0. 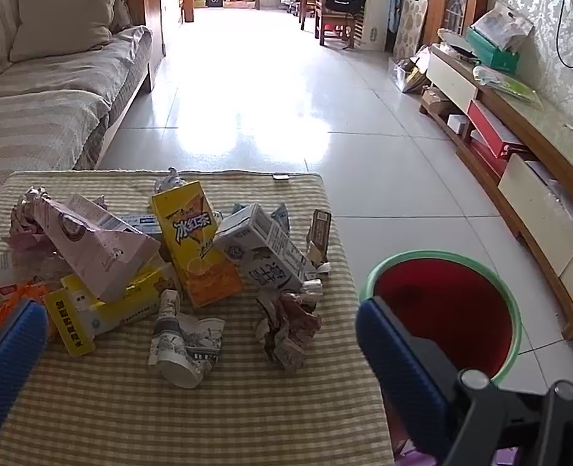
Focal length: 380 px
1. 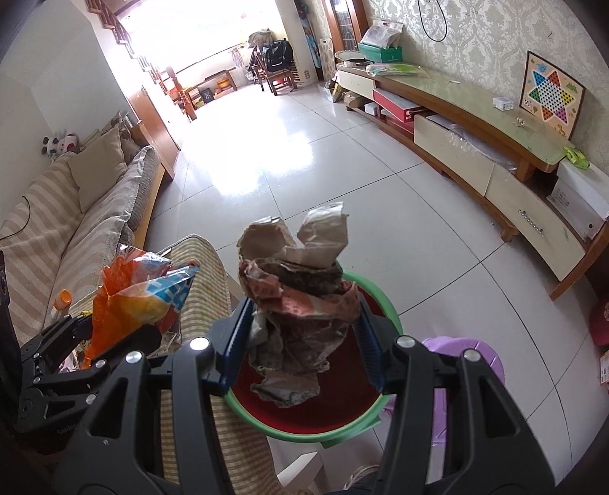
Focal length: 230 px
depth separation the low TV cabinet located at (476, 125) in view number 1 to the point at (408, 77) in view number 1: 304 mm
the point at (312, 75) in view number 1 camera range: 2399 mm
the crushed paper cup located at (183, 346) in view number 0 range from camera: 321 mm
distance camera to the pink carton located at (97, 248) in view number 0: 332 mm
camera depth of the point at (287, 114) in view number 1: 1903 mm
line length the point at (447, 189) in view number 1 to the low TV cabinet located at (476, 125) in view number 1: 364 mm
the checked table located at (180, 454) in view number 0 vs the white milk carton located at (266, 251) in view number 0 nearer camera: the checked table
